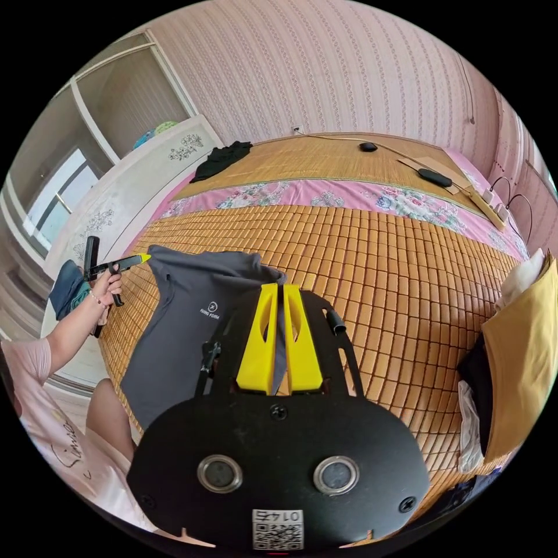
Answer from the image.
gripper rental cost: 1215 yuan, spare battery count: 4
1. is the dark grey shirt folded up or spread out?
it's spread out, not folded into a neat bundle.
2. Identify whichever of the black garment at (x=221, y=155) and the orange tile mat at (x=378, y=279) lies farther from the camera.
The black garment is the more distant one.
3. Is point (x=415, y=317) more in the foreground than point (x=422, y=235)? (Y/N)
Y
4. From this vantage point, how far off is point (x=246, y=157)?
33.6 inches, roughly.
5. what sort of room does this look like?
it looks like a bedroom with pink patterned wallpaper.
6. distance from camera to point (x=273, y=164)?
Roughly 25.9 inches.
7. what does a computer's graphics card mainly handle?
rendering images and video
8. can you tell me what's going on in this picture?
a fisheye view from a gripper with yellow jaws shows a dark grey shirt on a bed with a woven mat, with a person on the left holding another tool with a yellow tip and more clothes lying around.
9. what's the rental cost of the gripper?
the gripper rental costs 1215 yuan.
